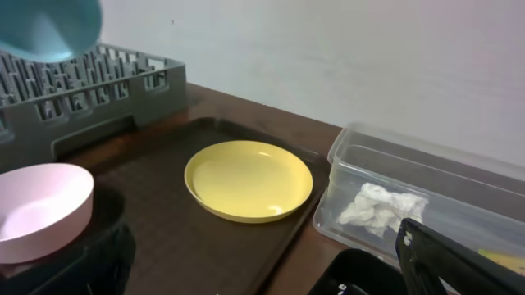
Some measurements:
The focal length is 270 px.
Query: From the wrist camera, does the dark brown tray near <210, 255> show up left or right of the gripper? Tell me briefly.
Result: Left, no doubt.
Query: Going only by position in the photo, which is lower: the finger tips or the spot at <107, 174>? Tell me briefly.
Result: The finger tips are lower in the photo.
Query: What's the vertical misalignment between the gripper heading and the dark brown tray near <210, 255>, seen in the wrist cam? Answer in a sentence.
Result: The dark brown tray near <210, 255> is 154mm down.
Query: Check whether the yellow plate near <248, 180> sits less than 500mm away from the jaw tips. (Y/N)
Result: Y
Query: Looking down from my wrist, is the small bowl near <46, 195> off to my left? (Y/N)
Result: Y
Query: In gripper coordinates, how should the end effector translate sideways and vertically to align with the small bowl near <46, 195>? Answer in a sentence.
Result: Go 259mm left and 115mm down.
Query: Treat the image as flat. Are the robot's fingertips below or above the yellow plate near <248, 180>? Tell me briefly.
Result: The robot's fingertips appear below the yellow plate near <248, 180> in the image.
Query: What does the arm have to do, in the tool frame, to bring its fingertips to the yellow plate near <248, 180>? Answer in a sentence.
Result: Move 18mm left, 142mm down and 270mm forward.
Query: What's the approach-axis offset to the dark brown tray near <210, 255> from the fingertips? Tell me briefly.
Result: Approx. 139mm.
